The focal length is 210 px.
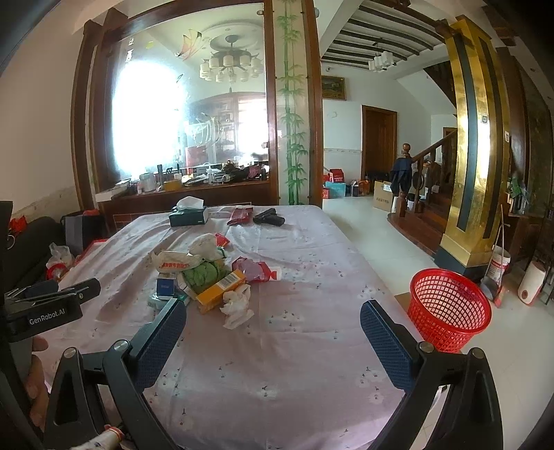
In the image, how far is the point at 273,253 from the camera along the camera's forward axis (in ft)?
1.85

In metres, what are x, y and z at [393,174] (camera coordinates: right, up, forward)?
(1.736, 0.926, 2.610)

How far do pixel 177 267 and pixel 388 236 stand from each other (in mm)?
2667

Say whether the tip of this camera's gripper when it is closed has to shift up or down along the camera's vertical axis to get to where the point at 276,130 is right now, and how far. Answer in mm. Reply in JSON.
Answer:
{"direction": "up", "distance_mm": 616}

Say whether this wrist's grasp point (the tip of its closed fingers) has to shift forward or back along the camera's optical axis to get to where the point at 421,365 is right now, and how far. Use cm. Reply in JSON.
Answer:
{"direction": "back", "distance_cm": 7.6}

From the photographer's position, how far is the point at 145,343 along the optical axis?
0.07 m

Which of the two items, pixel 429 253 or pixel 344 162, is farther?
pixel 344 162

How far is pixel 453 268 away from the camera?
148.0cm

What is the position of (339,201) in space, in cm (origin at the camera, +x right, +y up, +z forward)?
(128.7, 72.4, 391.3)

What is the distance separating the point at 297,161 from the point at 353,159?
382.2cm

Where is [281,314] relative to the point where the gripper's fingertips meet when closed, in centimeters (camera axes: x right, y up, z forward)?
(1.4, -9.4, 22.5)

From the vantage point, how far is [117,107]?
3.728 ft

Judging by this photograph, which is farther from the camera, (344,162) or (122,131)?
(344,162)

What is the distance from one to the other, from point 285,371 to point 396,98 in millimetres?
5686

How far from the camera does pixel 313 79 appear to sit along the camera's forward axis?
0.94 metres

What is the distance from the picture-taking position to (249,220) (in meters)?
0.79

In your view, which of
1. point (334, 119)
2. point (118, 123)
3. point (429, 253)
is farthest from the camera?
point (334, 119)

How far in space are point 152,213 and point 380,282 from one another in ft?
3.96

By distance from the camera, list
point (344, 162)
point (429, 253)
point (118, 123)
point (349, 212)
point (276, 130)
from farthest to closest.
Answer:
point (344, 162)
point (349, 212)
point (429, 253)
point (118, 123)
point (276, 130)

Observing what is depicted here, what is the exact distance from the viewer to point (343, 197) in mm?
4163

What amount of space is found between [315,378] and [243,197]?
1.01 meters

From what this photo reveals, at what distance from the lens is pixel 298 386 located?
221mm

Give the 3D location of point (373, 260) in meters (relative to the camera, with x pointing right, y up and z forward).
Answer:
(1.014, -0.218, 1.972)

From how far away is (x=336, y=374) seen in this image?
23.0cm

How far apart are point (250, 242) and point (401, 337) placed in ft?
1.89

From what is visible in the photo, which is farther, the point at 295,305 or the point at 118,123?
the point at 118,123

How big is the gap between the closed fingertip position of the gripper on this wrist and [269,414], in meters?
0.17
